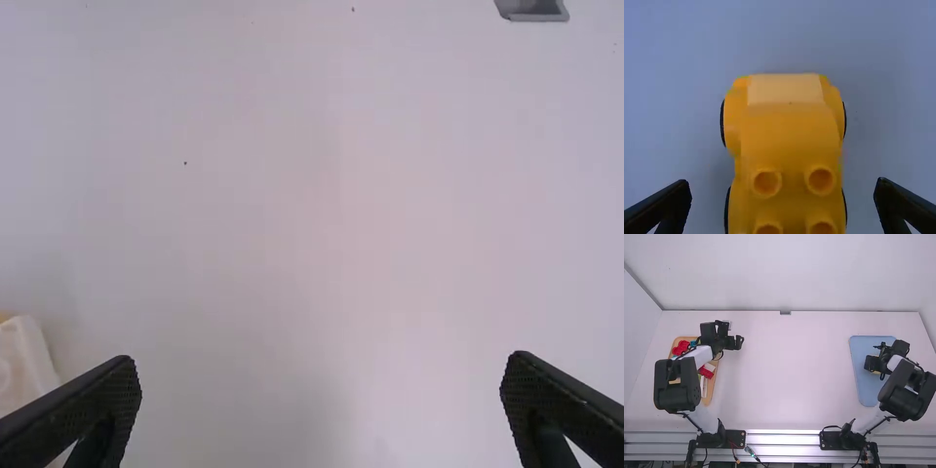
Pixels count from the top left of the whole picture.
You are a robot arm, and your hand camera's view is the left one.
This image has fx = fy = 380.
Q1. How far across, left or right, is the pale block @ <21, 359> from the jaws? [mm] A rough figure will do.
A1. left 112

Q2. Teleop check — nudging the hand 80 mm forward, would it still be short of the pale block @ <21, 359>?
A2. nope

